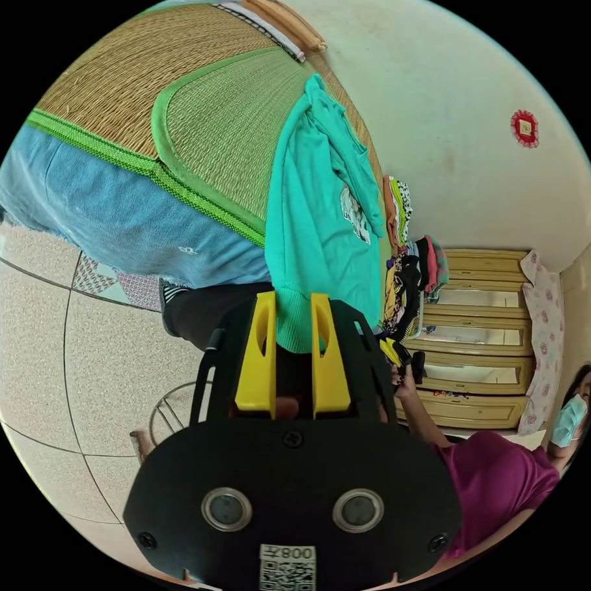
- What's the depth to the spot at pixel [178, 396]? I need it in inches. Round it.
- Its depth is about 26 inches.
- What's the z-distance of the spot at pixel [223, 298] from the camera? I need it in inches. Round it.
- Close to 13 inches.
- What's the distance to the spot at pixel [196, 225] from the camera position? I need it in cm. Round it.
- Approximately 17 centimetres.
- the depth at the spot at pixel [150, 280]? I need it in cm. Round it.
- 57 centimetres or so.
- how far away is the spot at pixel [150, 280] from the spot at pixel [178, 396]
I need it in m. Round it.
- Close to 0.53 metres.
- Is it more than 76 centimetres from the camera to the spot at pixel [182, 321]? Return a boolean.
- False
